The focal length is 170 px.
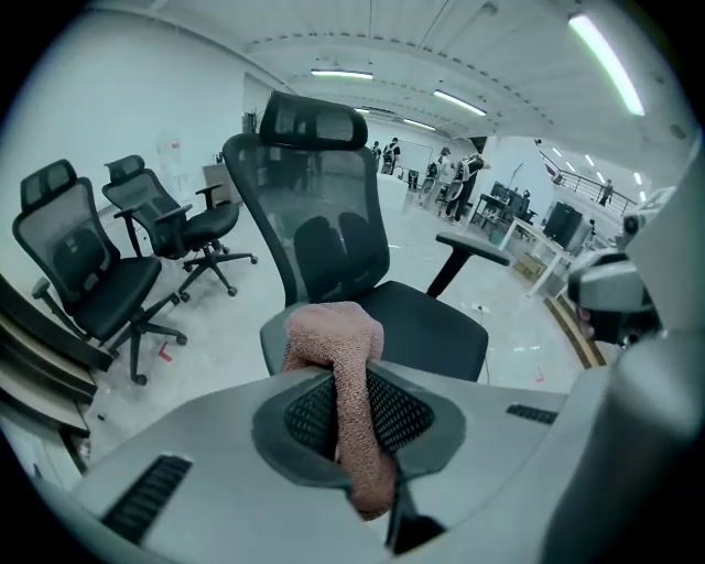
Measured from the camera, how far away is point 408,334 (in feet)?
1.605

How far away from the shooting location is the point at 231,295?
3.417 ft

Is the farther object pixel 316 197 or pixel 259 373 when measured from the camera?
pixel 259 373

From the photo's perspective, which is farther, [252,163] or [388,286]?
[388,286]

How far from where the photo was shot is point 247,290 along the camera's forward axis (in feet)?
3.663

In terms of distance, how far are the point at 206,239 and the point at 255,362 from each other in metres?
0.760

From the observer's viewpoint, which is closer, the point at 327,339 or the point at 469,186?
the point at 327,339

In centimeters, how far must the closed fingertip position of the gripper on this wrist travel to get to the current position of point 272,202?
41.8

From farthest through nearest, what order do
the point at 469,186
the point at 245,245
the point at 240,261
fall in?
the point at 469,186, the point at 245,245, the point at 240,261

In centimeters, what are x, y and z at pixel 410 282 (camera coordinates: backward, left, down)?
(-146.7, -51.9, 1.6)

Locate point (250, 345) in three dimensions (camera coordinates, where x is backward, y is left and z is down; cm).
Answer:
(-82.3, 58.1, 36.7)

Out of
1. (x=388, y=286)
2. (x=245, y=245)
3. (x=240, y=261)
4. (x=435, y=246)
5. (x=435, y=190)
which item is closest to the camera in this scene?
(x=388, y=286)

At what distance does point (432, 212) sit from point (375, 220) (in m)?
3.962

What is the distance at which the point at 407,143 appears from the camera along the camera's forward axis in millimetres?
4211

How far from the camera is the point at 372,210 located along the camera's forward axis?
59.2 cm

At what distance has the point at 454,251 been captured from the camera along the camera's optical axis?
0.522 metres

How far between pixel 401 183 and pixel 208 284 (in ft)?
11.047

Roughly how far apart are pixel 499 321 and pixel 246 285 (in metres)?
2.184

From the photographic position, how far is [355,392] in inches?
3.36

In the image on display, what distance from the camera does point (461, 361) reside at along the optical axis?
1.379ft

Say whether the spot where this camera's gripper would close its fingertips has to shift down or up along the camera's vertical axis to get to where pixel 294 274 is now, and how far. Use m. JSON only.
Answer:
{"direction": "up", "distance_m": 0.069}

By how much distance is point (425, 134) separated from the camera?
4086mm

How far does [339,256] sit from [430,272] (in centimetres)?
141.0

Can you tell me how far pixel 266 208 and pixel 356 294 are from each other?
16.19 inches

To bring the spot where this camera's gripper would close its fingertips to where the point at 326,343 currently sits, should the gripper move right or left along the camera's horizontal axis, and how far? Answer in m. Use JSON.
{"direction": "left", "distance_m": 0.024}

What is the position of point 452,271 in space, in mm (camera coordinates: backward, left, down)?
(-545, -354, -33)

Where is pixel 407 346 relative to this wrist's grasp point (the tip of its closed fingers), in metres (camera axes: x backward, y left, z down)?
(-0.345, -0.149, 0.139)
